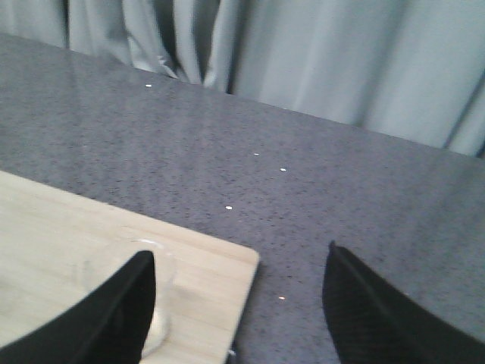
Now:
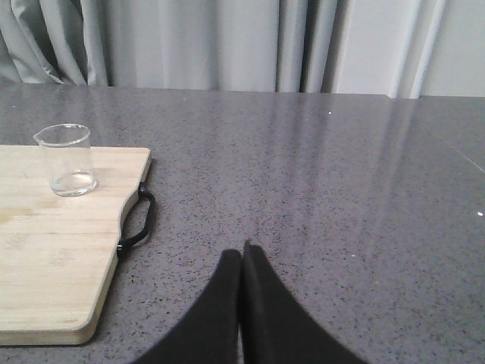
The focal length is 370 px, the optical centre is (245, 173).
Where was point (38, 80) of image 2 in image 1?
[149, 67]
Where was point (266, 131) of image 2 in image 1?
[433, 239]
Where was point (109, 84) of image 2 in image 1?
[228, 90]
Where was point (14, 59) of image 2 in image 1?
[129, 37]
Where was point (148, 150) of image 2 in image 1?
[255, 258]
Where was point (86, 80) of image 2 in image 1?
[202, 80]
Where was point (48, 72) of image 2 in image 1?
[163, 62]
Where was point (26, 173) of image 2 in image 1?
[81, 268]
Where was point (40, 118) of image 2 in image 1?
[135, 136]
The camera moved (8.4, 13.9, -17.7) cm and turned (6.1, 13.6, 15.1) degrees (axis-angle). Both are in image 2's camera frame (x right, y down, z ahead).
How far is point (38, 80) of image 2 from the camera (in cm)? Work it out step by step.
In image 1: (149, 67)
Lens distortion: small
Corrected for the turn = (149, 67) rotated by (-6.1, -13.6, -15.1) degrees = (29, 142)
Parallax in y = 142 - 80 = 62 px
Pixels from centre = 142 - 173 = -31 px
Depth = (focal length * move down - pixels from centre * move ahead) / parallax = (370 * 13.9 - (-31) * (-17.7)) / 62 = (5143 - 548.7) / 62 = 4594.3 / 62 = 74.1 cm
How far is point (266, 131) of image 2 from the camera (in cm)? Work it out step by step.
In image 1: (433, 239)
Lens distortion: small
Corrected for the turn = (433, 239) rotated by (-6.1, -13.6, -15.1) degrees = (350, 235)
Parallax in y = 235 - 131 = 104 px
Pixels from centre = 235 - 173 = 62 px
Depth = (focal length * move down - pixels from centre * move ahead) / parallax = (370 * 13.9 - 62 * (-17.7)) / 104 = (5143 - (-1097.4)) / 104 = 6240.4 / 104 = 60.0 cm
